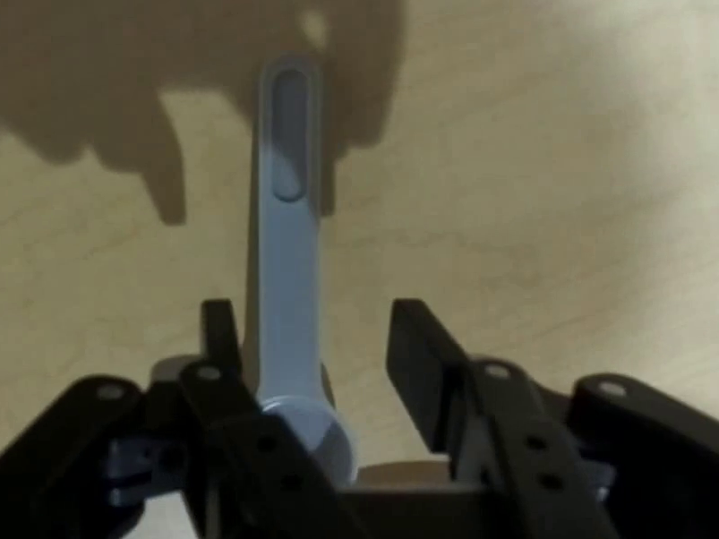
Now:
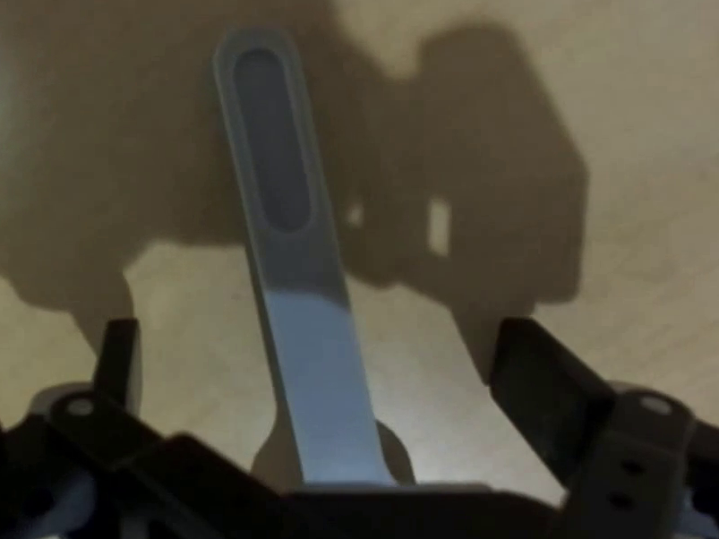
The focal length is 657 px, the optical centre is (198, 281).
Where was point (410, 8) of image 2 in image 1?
[398, 63]
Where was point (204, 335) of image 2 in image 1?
[210, 267]
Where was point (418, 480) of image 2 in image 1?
[345, 406]
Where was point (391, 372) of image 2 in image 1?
[340, 320]
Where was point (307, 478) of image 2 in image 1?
[268, 385]
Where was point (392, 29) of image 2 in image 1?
[383, 75]
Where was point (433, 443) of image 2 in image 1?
[360, 380]
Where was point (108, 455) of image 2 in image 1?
on the gripper
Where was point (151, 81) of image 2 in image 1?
[211, 73]
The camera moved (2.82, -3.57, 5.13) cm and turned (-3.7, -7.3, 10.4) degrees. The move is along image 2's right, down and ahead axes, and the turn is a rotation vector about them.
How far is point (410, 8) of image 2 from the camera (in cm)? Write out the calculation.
In image 1: (398, 63)
Lens distortion: small
With the camera's turn undone = (398, 63) rotated by (3.7, 7.3, -10.4) degrees = (449, -39)
Shift in y = -39 - 8 = -47 px
Pixels from centre = -39 - 281 = -320 px
Depth = (focal length × move down - pixels from centre × move ahead) / shift = (657 × (-3.57) - (-320) × 5.13) / (-47) = (-2345.49 - (-1641.6)) / (-47) = -703.89 / (-47) = 15.0 cm
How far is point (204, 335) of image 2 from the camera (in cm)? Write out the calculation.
In image 1: (210, 267)
Lens distortion: small
With the camera's turn undone = (210, 267) rotated by (3.7, 7.3, -10.4) degrees = (287, 215)
Shift in y = 215 - 335 = -120 px
Pixels from centre = 215 - 281 = -66 px
Depth = (focal length × move down - pixels from centre × move ahead) / shift = (657 × (-3.57) - (-66) × 5.13) / (-120) = (-2345.49 - (-338.58)) / (-120) = -2006.91 / (-120) = 16.7 cm
